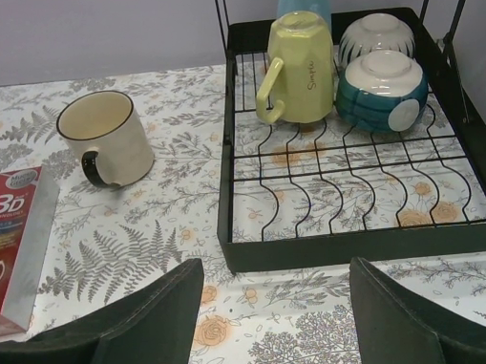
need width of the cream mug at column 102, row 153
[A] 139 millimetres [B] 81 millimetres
[B]

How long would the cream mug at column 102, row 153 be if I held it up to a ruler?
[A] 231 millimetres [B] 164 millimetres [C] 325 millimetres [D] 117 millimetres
[D]

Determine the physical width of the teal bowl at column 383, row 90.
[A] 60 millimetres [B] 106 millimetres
[B]

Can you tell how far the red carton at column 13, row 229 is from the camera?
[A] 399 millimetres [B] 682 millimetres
[A]

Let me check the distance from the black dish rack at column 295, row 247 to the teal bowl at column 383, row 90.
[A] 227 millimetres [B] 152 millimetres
[A]

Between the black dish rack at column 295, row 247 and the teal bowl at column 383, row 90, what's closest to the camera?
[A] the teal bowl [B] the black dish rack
[B]

